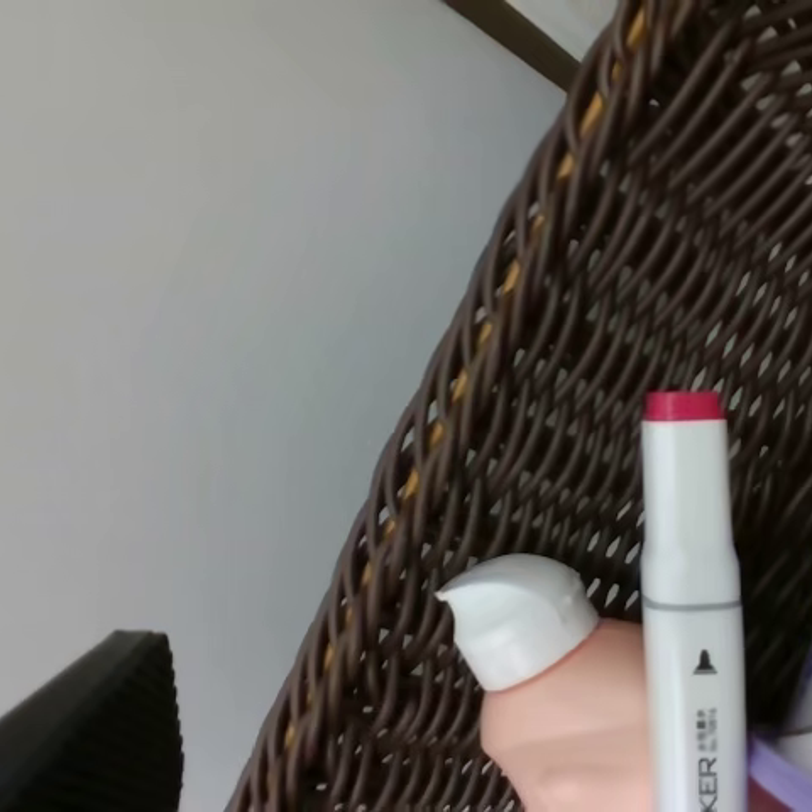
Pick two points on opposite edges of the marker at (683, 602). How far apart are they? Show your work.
Actual size: about 1.8 cm
Endpoints: (643, 605), (739, 599)
Size in the image = sqrt((739 - 643)^2 + (605 - 599)^2) = 96 px
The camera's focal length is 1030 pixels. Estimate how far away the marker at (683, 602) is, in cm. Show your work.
Distance = focal length * actual size / size in the image = 1030 * 1.8 / 96 = 19.3 cm
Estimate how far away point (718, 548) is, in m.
0.20
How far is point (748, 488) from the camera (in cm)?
27.6
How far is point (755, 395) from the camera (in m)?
0.27
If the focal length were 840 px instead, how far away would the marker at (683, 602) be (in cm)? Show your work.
Distance = focal length * actual size / size in the image = 840 * 1.8 / 96 = 15.8 cm
